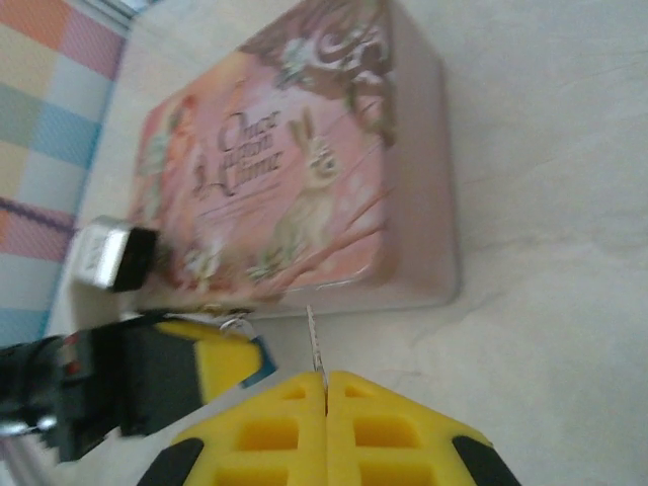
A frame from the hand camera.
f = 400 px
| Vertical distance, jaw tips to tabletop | 6 in. |
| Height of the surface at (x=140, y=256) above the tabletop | 4 in. |
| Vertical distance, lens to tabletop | 9 in. |
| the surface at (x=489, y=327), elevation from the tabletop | 0 in. |
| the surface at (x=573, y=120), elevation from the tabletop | 0 in. |
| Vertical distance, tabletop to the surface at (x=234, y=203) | 4 in. |
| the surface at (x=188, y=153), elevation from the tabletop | 4 in. |
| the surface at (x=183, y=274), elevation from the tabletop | 4 in. |
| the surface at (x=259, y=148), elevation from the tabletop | 4 in. |
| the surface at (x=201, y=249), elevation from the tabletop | 4 in. |
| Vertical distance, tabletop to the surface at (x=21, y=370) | 6 in. |
